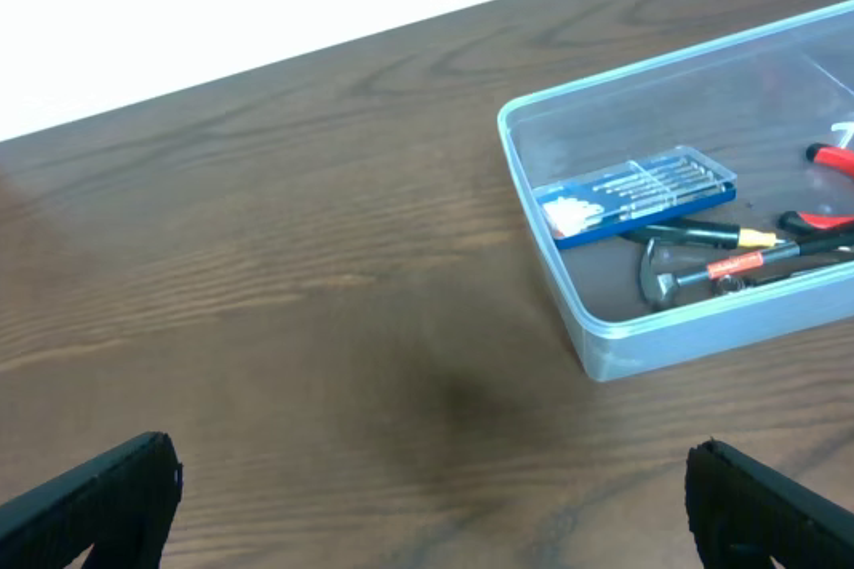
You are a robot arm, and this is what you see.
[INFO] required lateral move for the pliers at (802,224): right
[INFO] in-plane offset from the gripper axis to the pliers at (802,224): right 25 centimetres / down 5 centimetres
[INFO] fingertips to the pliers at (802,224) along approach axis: 27 centimetres
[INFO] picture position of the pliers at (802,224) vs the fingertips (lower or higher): higher
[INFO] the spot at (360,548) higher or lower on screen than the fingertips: lower
